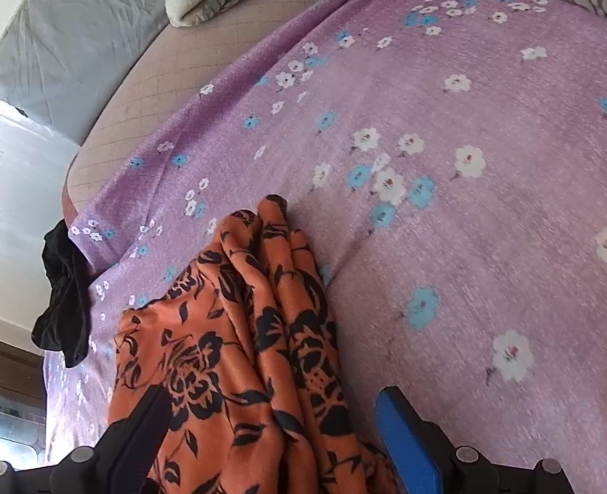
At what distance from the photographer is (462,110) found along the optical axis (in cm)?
20.0

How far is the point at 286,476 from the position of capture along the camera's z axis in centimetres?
11.1

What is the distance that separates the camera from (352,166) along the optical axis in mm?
249

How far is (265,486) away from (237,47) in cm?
51.0

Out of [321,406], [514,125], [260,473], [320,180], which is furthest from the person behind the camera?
[320,180]

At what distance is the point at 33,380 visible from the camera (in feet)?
2.921

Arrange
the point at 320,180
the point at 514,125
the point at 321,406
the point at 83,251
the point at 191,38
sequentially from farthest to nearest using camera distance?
the point at 83,251 > the point at 191,38 > the point at 320,180 > the point at 514,125 > the point at 321,406

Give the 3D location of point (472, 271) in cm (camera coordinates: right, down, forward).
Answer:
(8.8, 1.0, 15.2)

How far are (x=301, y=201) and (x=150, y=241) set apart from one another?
30.4 centimetres

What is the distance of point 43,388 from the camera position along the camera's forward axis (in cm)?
90.4

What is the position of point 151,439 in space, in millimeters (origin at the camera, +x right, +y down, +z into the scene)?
(-47, 59, 79)

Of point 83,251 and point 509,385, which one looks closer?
point 509,385

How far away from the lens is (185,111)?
0.430 metres

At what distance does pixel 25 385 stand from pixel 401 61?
4.944ft

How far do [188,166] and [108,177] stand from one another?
0.179 metres

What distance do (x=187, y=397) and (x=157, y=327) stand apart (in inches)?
5.35

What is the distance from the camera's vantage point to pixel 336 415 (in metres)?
0.130

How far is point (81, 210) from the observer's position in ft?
1.719

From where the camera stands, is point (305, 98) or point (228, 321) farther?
point (305, 98)

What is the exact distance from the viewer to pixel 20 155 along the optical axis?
4.412ft

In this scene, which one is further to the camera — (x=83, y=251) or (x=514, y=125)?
(x=83, y=251)

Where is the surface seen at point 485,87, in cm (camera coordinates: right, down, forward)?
(13.7, -12.5, 19.3)

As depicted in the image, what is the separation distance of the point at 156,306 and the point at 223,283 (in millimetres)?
118
